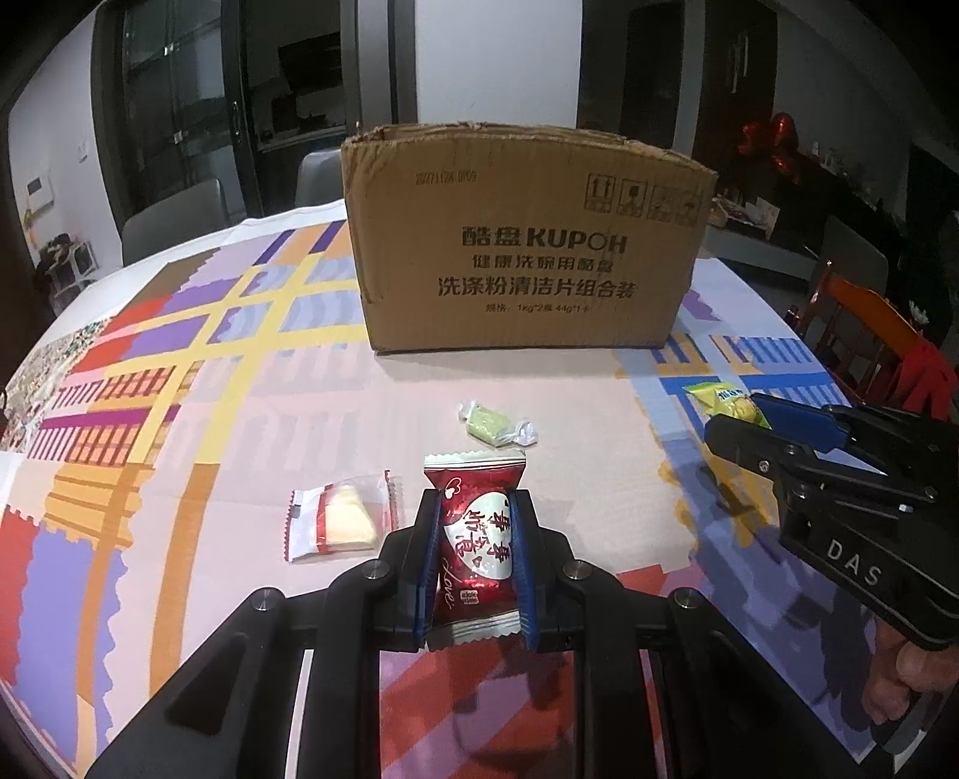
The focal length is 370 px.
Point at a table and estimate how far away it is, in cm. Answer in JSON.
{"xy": [270, 419], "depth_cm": 22.2}
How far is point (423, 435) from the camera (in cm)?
21.4
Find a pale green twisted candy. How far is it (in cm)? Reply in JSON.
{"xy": [497, 423], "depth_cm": 20.8}
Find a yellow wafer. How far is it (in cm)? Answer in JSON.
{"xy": [344, 520], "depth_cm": 16.5}
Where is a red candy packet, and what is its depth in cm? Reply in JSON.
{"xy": [475, 539], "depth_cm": 10.2}
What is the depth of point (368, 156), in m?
0.16
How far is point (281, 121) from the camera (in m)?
2.36
